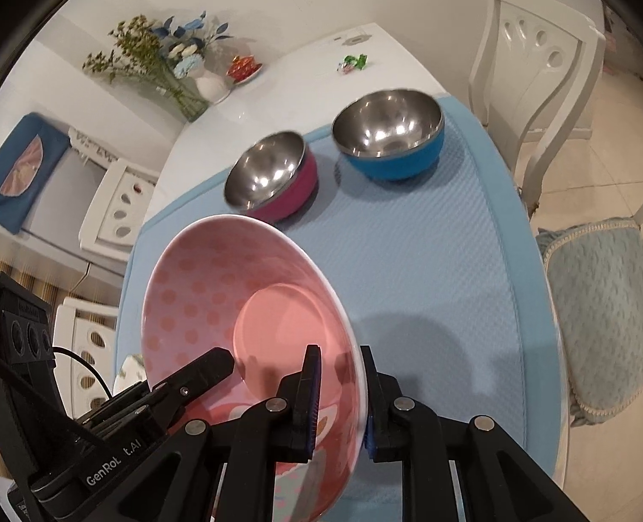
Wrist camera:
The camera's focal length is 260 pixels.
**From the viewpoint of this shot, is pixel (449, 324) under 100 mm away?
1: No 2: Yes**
1

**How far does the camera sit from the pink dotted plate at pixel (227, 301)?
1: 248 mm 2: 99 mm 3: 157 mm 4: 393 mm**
3

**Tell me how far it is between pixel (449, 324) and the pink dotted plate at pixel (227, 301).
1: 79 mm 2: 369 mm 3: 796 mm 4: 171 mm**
4

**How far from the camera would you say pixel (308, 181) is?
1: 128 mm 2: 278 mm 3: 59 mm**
2

